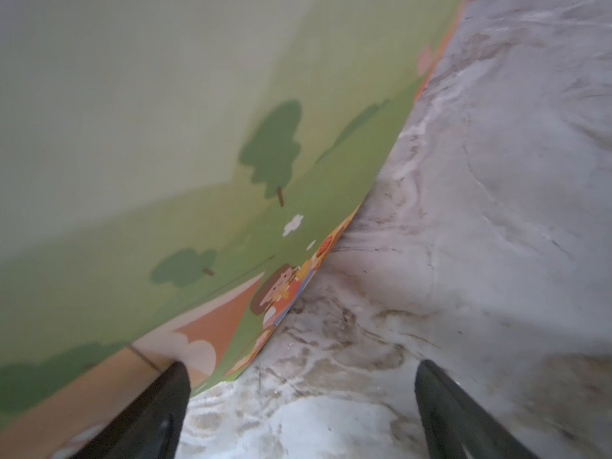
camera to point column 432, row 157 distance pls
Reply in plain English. The estimated depth of point column 432, row 157 from the camera is 20.7 cm.
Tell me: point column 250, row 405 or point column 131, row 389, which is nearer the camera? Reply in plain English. In the depth comparison of point column 250, row 405 and point column 131, row 389, the closer one is point column 131, row 389.
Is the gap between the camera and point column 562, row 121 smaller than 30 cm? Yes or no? yes
